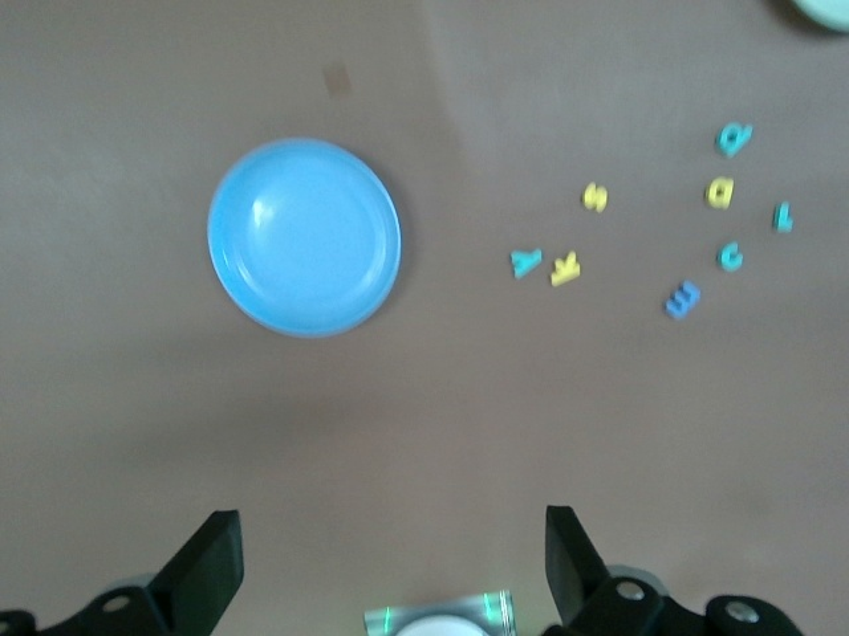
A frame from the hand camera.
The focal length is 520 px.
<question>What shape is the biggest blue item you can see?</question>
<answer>Round</answer>
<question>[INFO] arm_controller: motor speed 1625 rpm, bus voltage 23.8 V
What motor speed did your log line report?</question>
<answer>The log line reported a motor speed of 1625 rpm.</answer>
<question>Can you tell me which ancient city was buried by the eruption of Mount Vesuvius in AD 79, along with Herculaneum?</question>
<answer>Pompeii</answer>
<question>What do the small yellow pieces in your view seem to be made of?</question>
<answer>Plastic or foam</answer>
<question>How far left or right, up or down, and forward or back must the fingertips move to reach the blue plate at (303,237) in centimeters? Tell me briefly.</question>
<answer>Estimate: 12.4 centimetres left, 12.0 centimetres up and 39.3 centimetres forward.</answer>
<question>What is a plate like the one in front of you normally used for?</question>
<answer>It is normally used for serving or holding food.</answer>
